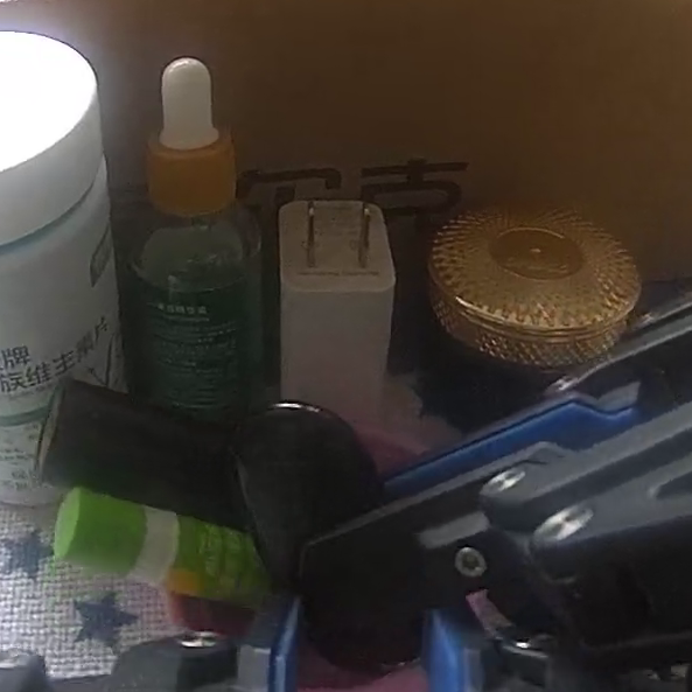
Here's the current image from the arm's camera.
Question: Tearing strips off a print of this image starting at its bottom, which of the green tube or the gold jar is torn away first?
Answer: the green tube

Question: If this photo were mirrored by mistake, on which side of the gold jar would the white charger plug appear, left or right?
Answer: right

Question: Should a person facing the camera turn left to look at the green tube?
Answer: no

Question: If the gold jar were shoved sideways into the green tube, which side of the gold jar would take the hit, right or left, as the camera sees it?
Answer: left

Question: If you ran np.fliplr on the photo, which side would the green dropper bottle seen at (197, 291) appear on, left or right?
Answer: right

